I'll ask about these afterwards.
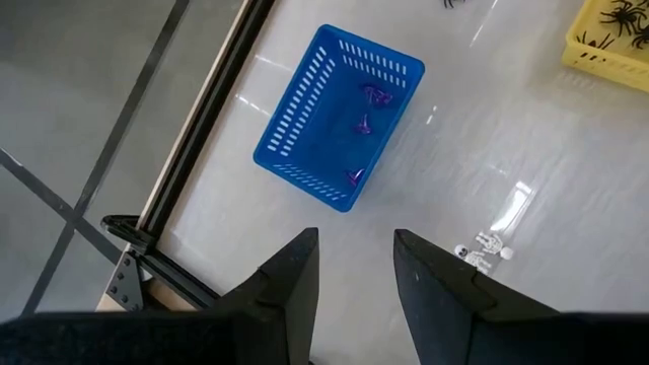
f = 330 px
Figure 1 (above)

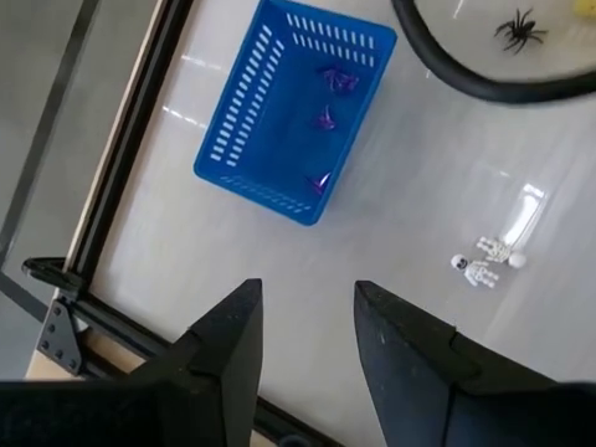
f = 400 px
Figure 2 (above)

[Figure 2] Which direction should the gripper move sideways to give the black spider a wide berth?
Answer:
Left
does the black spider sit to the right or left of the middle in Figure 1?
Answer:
Right
